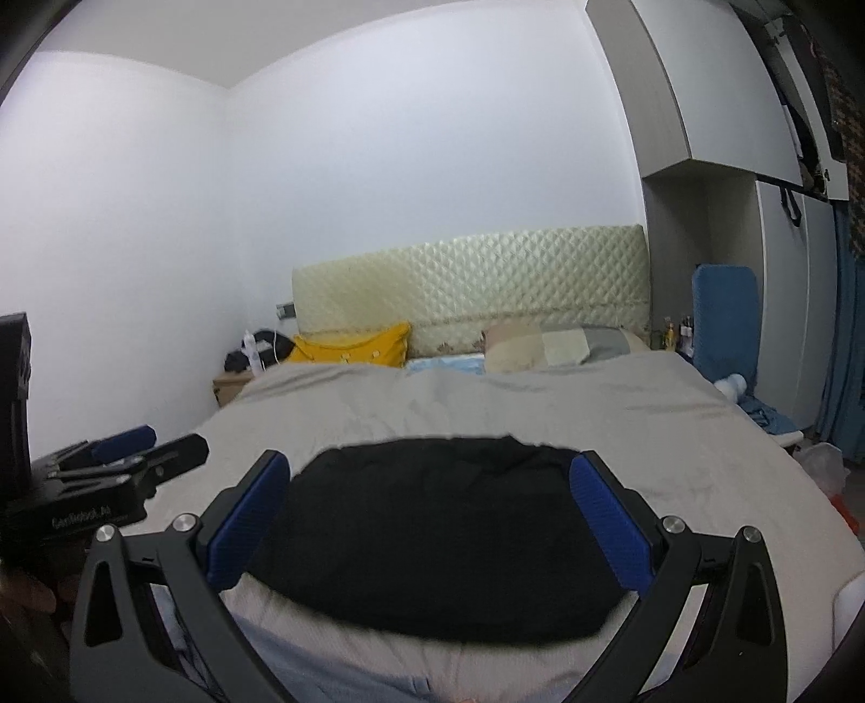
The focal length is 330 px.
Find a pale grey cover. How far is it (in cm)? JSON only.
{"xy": [662, 425], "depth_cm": 64.4}
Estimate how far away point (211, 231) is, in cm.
154.6
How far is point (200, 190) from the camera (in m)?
1.410
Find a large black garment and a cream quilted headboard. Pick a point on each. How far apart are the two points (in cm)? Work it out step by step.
Large black garment: pixel (464, 540), depth ≈ 33.9 cm
Cream quilted headboard: pixel (574, 274), depth ≈ 130.6 cm
Difference across the image ≈ 81.4 cm
Depth difference = 130.6 - 33.9 = 96.7 cm
Total distance = sqrt(difference across the image^2 + depth difference^2) = sqrt(81.4^2 + 96.7^2) = 126.4 cm
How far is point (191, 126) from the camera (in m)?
1.214
